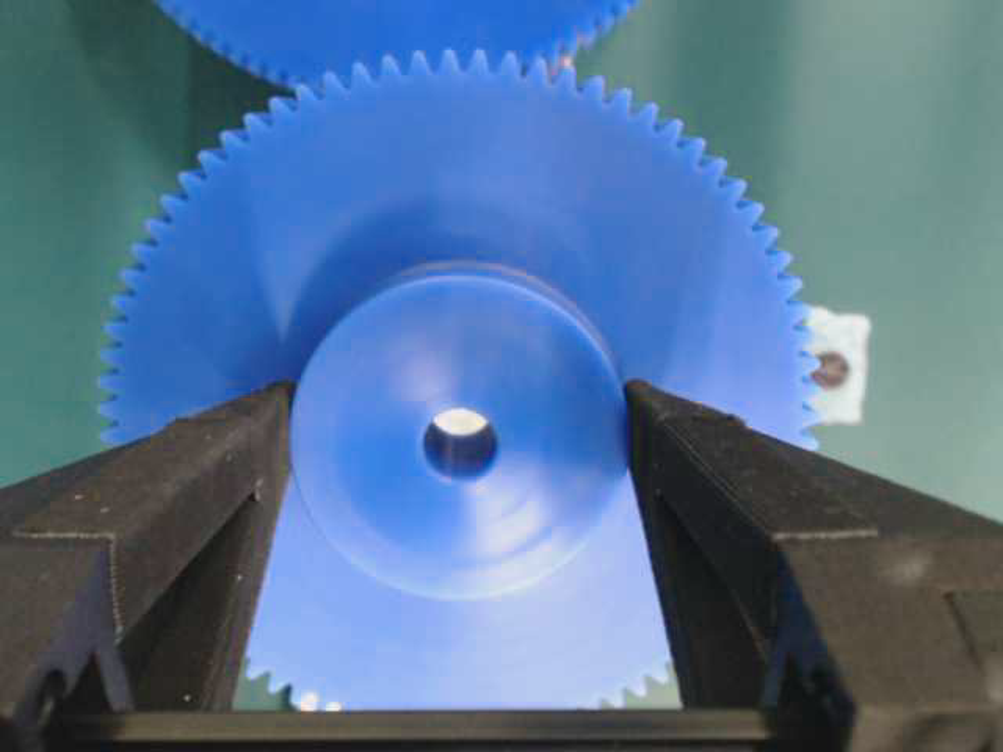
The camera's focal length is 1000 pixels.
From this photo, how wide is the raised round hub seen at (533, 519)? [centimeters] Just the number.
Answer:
5.3
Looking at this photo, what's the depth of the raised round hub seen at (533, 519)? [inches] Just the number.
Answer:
6.5
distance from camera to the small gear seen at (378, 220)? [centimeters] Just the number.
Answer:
16.7
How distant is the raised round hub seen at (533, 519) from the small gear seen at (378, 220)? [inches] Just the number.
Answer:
2.2
